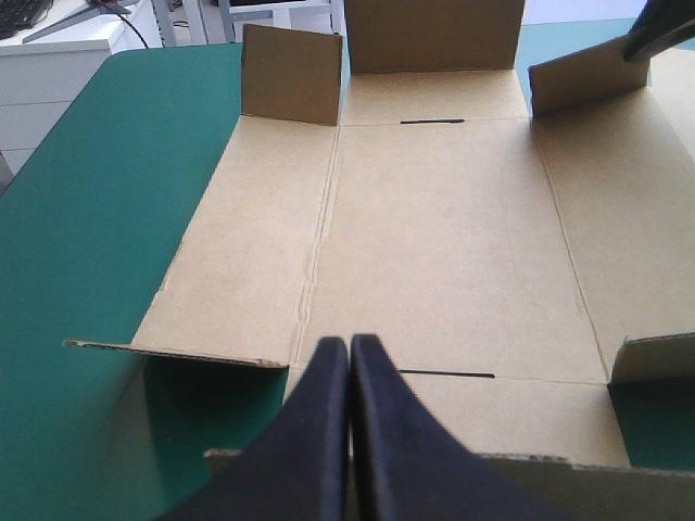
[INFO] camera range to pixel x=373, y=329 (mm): 322
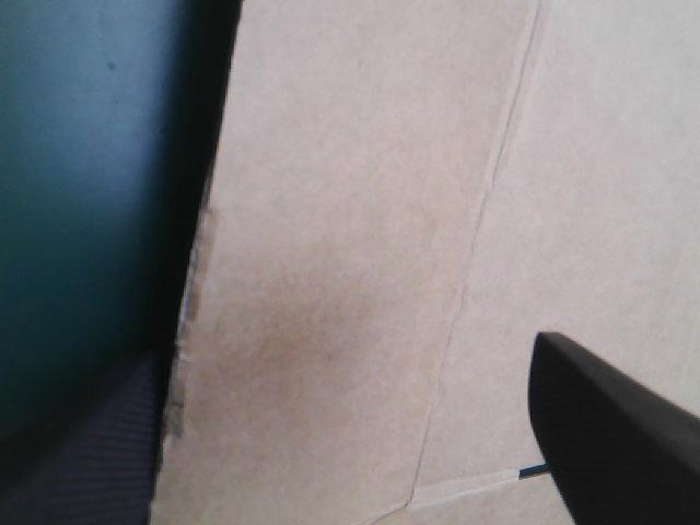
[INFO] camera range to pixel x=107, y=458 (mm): 91
